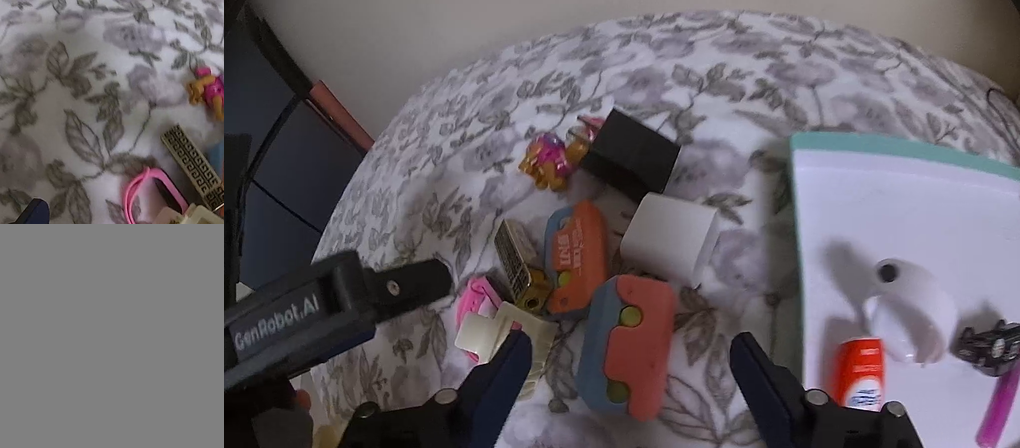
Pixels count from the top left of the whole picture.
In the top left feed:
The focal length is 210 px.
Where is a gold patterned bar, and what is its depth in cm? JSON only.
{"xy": [193, 167], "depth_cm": 16.2}
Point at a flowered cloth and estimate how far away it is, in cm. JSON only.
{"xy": [0, 118], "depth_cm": 17.2}
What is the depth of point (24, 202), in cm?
15.5
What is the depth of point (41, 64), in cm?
19.6
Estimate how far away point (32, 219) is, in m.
0.088
